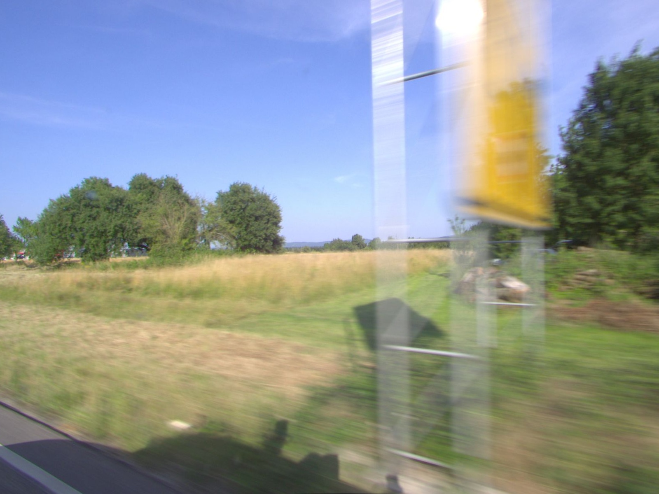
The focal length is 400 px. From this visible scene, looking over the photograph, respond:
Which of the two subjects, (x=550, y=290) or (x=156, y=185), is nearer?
(x=550, y=290)

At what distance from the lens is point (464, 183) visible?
2067mm

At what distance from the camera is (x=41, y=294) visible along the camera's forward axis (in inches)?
598

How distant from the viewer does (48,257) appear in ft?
133

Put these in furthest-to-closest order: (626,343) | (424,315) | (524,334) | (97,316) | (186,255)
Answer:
(186,255) → (97,316) → (424,315) → (524,334) → (626,343)

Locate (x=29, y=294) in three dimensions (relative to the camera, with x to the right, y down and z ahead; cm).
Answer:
(-1162, 180, 1605)

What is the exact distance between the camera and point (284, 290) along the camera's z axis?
40.9 feet

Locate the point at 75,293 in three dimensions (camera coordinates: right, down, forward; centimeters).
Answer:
(-918, 163, 1493)

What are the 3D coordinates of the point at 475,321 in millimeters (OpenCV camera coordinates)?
(3455, 1698, 9463)

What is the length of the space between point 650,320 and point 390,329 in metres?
5.11

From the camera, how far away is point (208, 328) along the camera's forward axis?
29.9ft

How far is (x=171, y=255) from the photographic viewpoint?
40.0 meters

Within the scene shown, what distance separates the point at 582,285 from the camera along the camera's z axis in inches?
522

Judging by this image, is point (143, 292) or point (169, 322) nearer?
point (169, 322)

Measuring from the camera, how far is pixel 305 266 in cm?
1539

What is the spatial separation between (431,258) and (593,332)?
85.7 feet

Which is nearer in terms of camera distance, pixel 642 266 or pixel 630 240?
pixel 642 266

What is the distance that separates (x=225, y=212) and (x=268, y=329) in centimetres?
3963

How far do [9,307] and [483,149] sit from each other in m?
15.9

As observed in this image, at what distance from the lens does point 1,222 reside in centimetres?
5542

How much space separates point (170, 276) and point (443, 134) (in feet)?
48.8

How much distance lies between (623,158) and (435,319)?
1123 centimetres

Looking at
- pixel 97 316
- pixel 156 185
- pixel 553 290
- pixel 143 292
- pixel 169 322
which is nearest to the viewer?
pixel 169 322
